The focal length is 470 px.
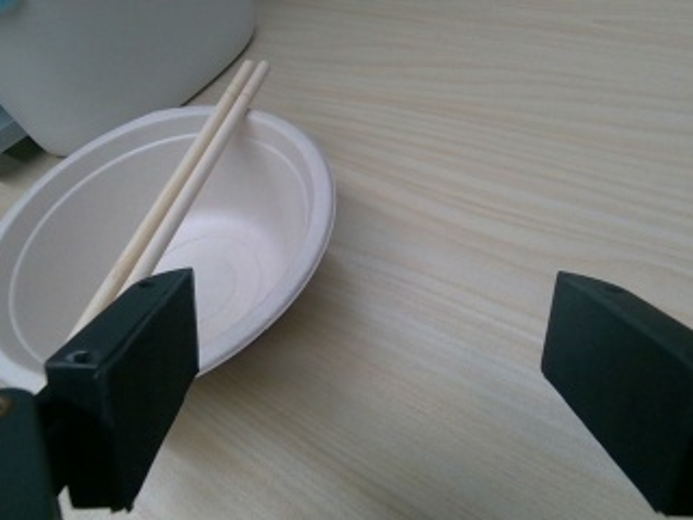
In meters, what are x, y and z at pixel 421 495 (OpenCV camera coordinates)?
(0.022, 0.070, 0.140)

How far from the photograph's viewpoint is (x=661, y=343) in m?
0.07

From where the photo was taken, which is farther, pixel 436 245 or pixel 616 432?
pixel 436 245

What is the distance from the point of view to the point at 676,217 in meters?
0.19

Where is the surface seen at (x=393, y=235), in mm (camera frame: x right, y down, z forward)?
(19, -11, 201)

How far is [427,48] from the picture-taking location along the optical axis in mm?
282

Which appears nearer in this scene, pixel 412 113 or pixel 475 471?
pixel 475 471

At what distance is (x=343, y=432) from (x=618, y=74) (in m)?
0.22

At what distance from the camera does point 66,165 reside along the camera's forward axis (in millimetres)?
191

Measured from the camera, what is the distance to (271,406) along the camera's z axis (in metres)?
0.16

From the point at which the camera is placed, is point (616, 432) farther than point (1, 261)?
No

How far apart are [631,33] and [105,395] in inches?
12.13

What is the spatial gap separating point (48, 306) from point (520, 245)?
18.3 cm

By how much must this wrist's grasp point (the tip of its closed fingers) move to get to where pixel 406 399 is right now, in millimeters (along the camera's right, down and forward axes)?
(16, 40, 45)

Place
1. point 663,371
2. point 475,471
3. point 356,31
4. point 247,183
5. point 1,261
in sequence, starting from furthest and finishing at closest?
point 356,31 > point 247,183 > point 1,261 > point 475,471 > point 663,371

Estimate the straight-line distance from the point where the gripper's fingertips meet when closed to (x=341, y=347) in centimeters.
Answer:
6.5

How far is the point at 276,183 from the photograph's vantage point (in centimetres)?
19.4

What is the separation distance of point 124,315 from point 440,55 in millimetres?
255

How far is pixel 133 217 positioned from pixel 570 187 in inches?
7.50

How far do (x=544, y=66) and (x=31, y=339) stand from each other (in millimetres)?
270

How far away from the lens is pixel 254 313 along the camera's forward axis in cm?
13.4

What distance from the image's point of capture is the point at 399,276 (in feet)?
0.62

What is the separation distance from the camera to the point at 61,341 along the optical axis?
164mm

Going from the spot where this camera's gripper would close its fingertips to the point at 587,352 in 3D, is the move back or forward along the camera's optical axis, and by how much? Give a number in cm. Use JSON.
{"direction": "back", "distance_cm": 2.5}

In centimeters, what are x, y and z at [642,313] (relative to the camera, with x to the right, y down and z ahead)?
(4.9, 0.9, 8.0)

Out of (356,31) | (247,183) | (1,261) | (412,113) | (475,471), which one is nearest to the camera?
(475,471)

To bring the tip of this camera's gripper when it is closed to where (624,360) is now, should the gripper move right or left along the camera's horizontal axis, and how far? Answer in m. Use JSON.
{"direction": "right", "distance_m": 0.042}
